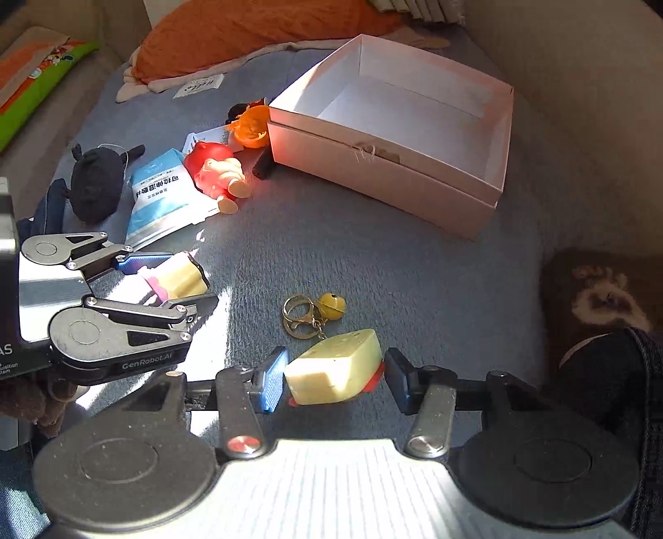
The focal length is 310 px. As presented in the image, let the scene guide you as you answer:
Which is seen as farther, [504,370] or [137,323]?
[504,370]

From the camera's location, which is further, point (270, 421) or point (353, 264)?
point (353, 264)

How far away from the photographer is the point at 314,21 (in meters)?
0.422

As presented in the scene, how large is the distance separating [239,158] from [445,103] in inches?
10.25

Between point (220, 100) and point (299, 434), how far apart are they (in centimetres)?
45.4

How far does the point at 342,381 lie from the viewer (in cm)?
11.0

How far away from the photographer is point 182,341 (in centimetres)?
15.7

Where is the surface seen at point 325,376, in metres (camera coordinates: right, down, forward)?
(-0.004, 0.035, 0.111)

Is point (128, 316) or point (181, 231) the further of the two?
point (181, 231)

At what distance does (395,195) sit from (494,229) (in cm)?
9.6

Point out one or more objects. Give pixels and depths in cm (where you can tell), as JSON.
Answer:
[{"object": "yellow keychain", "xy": [336, 377], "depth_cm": 11.0}, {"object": "open pink box", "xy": [390, 137]}]

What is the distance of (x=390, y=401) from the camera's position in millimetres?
191

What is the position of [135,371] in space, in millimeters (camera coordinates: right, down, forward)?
(-106, 47, 134)

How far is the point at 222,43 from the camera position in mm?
440

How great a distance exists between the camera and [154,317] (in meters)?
0.161

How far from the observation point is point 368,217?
25.9 centimetres

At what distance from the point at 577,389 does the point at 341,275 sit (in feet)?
0.609

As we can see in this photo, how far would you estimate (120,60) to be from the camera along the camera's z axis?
81.8 cm
